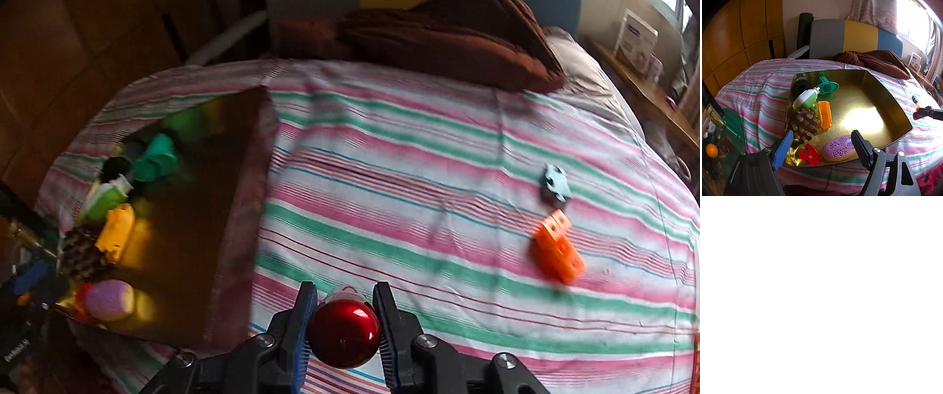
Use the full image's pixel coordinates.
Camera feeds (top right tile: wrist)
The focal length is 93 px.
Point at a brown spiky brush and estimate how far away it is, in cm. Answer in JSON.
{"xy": [804, 126], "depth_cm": 16.3}
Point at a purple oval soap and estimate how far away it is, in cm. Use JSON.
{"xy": [838, 150], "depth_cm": 14.9}
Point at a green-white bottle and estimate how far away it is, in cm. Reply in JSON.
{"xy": [806, 99], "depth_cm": 20.5}
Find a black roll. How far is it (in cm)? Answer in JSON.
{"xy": [800, 88], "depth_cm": 27.1}
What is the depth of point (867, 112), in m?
0.242
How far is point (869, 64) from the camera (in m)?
0.456
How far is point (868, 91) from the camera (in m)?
0.306
